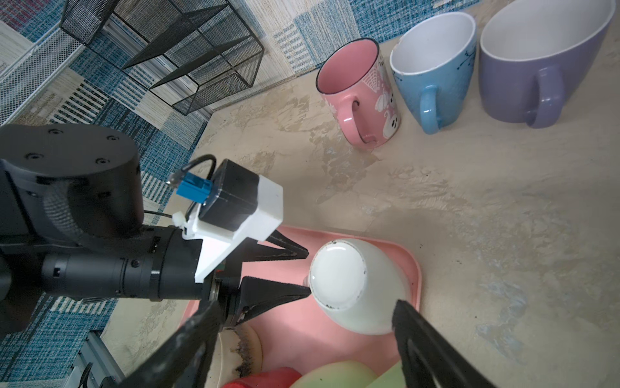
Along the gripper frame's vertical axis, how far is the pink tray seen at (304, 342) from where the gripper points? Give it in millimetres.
193 mm down
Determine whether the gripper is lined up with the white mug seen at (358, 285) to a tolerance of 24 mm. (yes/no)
no
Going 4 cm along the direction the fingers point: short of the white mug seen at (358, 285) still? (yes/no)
yes
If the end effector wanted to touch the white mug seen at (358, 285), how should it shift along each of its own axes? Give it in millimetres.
41 mm right; 46 mm down; 55 mm forward
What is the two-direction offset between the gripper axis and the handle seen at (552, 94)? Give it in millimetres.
207 mm right; 73 mm up
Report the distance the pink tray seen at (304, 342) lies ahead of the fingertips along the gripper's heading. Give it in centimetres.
10.2 cm
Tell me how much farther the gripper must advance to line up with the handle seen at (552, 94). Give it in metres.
0.131 m
